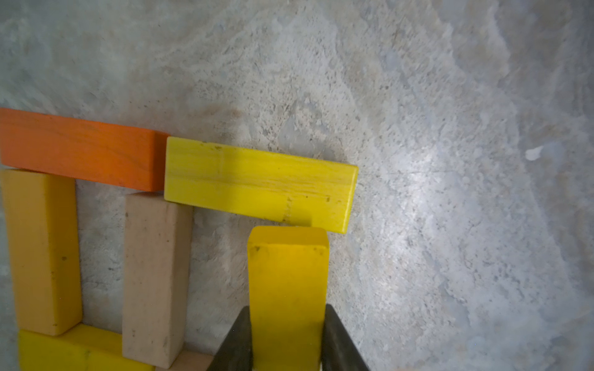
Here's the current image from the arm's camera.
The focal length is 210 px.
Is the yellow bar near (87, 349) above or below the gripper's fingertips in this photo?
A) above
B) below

B

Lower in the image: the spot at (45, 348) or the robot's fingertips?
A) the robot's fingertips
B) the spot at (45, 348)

B

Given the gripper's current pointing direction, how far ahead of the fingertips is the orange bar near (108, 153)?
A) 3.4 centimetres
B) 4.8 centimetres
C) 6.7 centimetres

A

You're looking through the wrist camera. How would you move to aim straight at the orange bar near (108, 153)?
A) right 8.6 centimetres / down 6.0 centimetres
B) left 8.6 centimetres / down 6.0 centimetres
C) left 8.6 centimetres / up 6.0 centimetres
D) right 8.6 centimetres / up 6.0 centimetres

C

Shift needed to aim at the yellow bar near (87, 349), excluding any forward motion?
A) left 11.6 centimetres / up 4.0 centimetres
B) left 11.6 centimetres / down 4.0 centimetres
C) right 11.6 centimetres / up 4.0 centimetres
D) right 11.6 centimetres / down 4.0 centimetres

B

